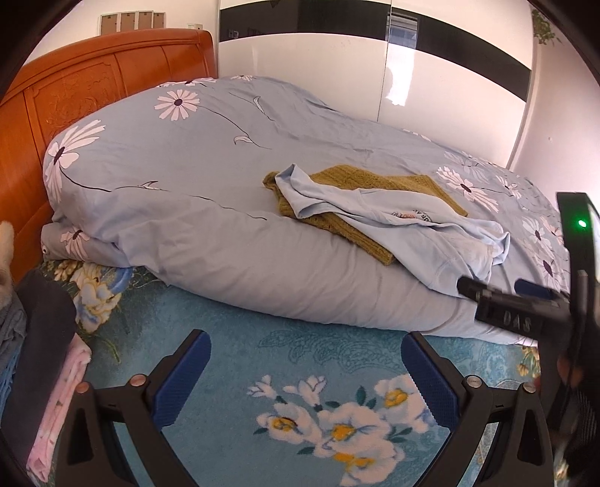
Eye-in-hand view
Operator: So is the teal floral blanket located at column 233, row 337 further from the camera than 20 inches, would you say? True or false?
Robot: false
Operator: What's the z-distance of the point at column 170, row 245 from the camera in inches?
Robot: Depth: 10.8 inches.
Operator: Which has the lower depth value, the point at column 120, row 356 or the point at column 467, row 157?
Robot: The point at column 120, row 356 is nearer the lens.
Operator: Looking at this photo, what's the depth of the point at column 494, row 211 in inches?
Robot: Its depth is about 18.5 inches.
Operator: Who's closer to the camera, the point at column 132, row 130 or the point at column 112, row 229?
Robot: The point at column 112, row 229 is in front.
Operator: How far does the camera sit from the point at column 438, row 431 in inches?
Robot: Depth: 7.2 inches.
